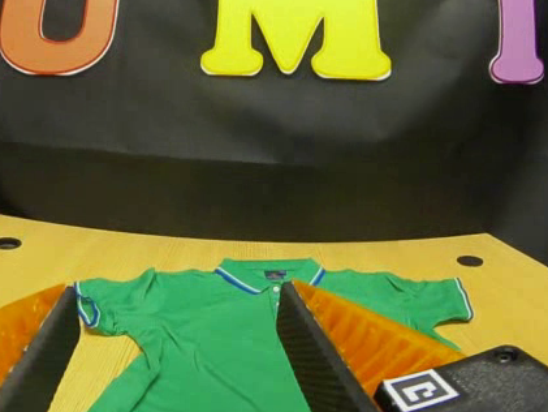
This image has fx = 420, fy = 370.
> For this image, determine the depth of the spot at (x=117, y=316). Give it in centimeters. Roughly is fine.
~47 centimeters
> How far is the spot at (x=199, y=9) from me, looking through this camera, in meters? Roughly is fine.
~0.66 meters
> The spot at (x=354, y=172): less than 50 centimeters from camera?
no
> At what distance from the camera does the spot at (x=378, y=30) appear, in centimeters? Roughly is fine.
~67 centimeters
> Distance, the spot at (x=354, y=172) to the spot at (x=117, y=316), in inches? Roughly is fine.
~19 inches
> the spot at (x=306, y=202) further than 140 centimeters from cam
no
